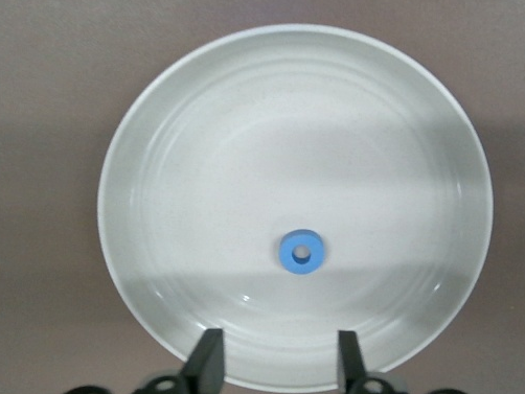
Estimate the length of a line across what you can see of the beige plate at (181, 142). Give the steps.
Physical size ≈ 19.6 cm
Opposite edges: (108, 271), (480, 145)
Size in pixels = sqrt((480 - 108)^2 + (271 - 145)^2) = 393 px
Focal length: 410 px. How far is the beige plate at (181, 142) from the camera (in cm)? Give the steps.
Depth = focal length * physical size / size in pixels = 410 * 19.6 / 393 = 20.4 cm
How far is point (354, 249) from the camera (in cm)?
23.0
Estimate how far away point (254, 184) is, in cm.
21.6
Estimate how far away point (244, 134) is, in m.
0.208
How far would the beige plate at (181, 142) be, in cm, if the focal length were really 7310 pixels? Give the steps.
Depth = focal length * physical size / size in pixels = 7310 * 19.6 / 393 = 364.6 cm
